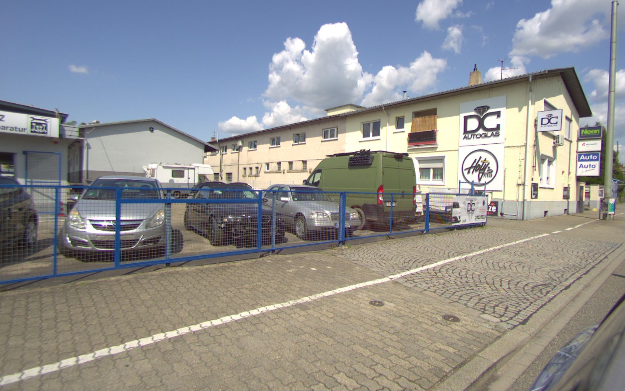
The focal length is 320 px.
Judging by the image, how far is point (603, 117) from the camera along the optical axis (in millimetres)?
55967

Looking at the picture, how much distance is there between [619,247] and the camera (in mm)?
9140

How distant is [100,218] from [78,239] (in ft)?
1.44

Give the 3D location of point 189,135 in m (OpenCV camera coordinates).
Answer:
(-12.34, -5.67, 33.51)

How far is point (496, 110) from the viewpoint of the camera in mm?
17889

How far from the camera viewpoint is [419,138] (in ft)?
70.2

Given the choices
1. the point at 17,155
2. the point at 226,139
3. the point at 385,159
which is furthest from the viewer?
the point at 226,139

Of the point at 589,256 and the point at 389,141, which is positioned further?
the point at 389,141

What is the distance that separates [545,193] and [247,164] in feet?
95.9

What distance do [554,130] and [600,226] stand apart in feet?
21.6

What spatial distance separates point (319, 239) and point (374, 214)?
248 cm

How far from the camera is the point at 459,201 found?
11.5 meters

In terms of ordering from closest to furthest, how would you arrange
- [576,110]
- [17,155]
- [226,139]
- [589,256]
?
[589,256] → [17,155] → [576,110] → [226,139]

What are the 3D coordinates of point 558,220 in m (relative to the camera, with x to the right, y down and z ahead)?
(12.51, 1.39, 16.20)

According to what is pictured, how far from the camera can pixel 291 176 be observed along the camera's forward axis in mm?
32251

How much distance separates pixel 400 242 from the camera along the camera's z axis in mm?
8441

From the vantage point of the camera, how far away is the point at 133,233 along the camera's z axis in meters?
5.29

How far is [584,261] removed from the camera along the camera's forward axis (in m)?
7.02

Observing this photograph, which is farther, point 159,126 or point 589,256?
point 159,126

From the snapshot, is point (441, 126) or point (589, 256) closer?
point (589, 256)

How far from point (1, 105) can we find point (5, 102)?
351 centimetres

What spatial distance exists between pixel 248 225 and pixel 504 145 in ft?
53.4

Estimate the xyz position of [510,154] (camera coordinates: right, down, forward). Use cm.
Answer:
(1090, -194, 1744)
